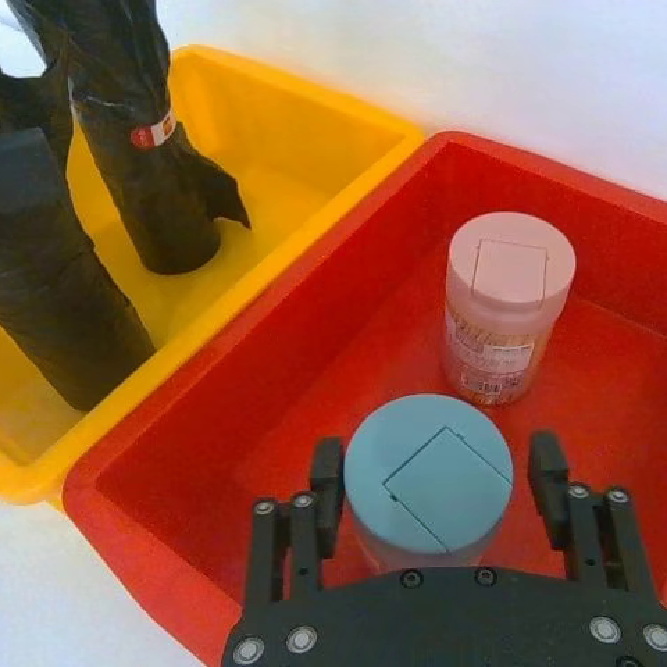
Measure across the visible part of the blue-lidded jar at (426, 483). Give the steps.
Actual size ~ 4.9 cm
Edge pixels: (414, 556), (441, 395)
Apparent size = sqrt((441 - 414)**2 + (556 - 395)**2) = 163 px
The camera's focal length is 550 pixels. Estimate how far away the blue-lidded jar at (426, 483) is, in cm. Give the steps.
Distance = focal length * actual size / apparent size = 550 * 4.9 / 163 = 16.5 cm
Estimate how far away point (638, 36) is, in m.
0.222
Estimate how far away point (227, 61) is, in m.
0.329
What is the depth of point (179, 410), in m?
0.191
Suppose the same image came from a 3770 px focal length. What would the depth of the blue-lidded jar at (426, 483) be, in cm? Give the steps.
Distance = focal length * actual size / apparent size = 3770 * 4.9 / 163 = 113.3 cm
